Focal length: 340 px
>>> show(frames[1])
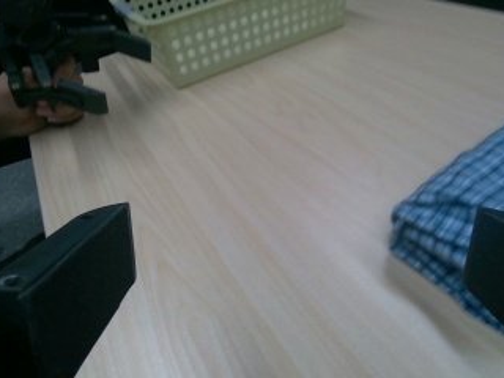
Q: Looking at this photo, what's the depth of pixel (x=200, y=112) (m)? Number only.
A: 0.383
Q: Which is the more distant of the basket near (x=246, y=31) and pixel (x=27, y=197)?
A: pixel (x=27, y=197)
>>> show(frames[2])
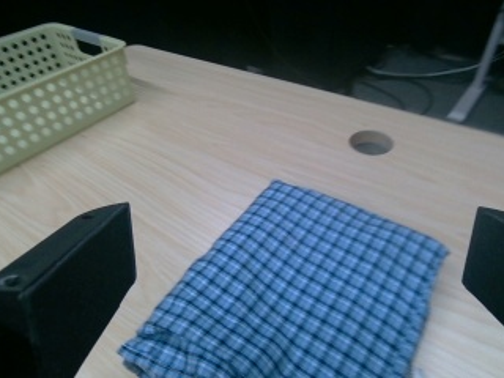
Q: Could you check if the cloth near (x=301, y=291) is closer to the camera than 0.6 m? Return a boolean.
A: true
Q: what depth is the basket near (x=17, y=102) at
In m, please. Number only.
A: 0.396
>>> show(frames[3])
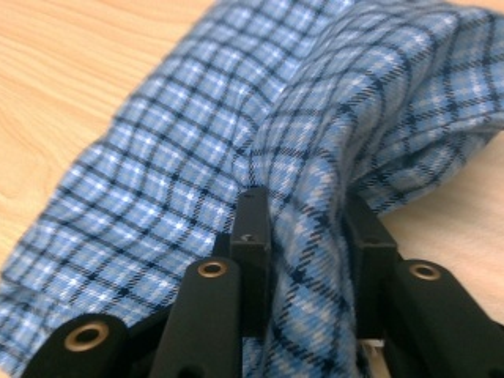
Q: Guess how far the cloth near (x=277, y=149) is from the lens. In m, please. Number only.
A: 0.105
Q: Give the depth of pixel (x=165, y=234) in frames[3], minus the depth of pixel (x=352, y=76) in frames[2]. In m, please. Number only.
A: -1.751
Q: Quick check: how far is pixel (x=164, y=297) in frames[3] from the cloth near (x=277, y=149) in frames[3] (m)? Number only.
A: 0.060
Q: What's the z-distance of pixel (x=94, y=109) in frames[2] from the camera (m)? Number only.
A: 0.473
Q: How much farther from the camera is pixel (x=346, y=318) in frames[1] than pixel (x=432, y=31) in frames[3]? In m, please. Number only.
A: 0.105
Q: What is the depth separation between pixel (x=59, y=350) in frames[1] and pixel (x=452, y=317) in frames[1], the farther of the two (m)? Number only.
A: 0.118
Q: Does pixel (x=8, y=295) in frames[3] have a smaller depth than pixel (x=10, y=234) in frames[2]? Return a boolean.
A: true
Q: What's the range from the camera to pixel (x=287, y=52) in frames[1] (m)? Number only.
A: 0.462
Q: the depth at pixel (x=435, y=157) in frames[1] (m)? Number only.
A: 0.272
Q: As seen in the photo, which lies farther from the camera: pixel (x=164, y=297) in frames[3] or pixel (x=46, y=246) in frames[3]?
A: pixel (x=46, y=246) in frames[3]
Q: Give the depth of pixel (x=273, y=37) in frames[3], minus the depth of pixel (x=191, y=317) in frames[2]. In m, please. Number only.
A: -0.035
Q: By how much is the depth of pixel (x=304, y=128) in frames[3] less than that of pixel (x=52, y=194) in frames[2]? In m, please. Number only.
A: 0.287
